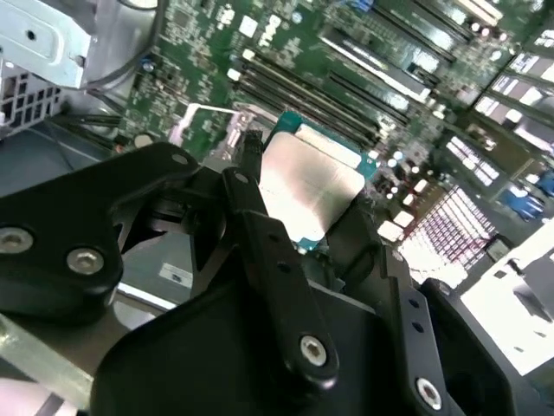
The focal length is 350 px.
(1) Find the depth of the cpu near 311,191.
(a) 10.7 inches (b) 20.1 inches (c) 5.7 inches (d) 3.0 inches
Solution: c
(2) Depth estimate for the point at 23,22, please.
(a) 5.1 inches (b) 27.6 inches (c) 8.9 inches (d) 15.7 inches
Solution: c
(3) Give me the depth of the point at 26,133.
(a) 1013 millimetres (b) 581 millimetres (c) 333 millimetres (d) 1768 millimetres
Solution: c
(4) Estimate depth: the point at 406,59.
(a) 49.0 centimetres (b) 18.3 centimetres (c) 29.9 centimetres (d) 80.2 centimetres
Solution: c
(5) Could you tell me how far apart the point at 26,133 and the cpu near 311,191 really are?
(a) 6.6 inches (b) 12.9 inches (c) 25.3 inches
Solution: b
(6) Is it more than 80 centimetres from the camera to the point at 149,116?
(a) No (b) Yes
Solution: a
